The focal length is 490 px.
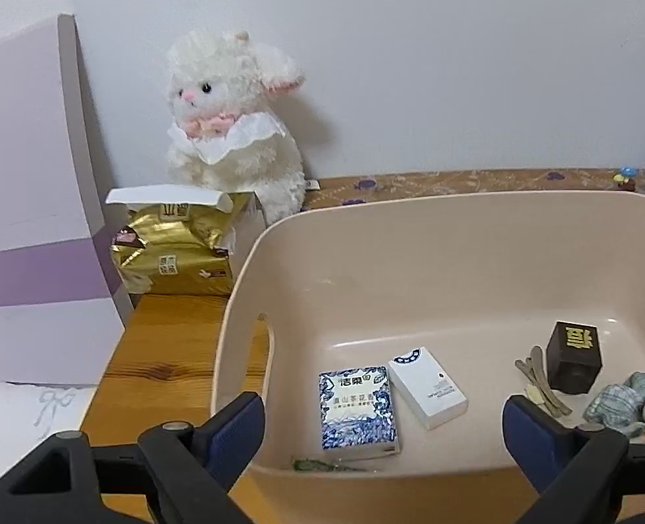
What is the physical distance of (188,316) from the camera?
1.466 feet

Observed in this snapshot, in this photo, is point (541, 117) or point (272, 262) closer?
point (272, 262)

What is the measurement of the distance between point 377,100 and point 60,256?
46.8cm

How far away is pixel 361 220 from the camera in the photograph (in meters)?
0.331

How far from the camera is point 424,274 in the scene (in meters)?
0.352

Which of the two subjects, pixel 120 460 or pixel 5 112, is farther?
pixel 5 112

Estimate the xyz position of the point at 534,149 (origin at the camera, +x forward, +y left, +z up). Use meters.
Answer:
(0.592, -0.274, 0.151)

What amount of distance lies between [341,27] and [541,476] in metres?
0.538

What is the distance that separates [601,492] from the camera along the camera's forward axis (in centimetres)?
6.6

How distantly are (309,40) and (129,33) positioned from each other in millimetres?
230

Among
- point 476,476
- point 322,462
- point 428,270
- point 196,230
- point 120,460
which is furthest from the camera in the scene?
point 196,230

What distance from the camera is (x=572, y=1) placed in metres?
0.474

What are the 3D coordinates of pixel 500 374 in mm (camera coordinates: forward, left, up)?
(332, -127, -81)

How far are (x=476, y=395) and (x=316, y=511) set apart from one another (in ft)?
0.569

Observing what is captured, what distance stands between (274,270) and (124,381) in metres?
0.179

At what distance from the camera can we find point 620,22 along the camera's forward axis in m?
0.477

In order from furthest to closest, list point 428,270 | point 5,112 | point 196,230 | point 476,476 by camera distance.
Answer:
point 5,112
point 196,230
point 428,270
point 476,476

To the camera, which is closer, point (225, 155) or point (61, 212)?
point (225, 155)

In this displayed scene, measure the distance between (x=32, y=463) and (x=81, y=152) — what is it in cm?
58.7

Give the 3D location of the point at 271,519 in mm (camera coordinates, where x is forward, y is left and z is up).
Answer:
(270, 35, -155)

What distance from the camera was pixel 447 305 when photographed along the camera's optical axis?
0.365 meters

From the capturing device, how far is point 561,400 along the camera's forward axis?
30.2cm

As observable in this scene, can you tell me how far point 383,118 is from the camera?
1.940 ft
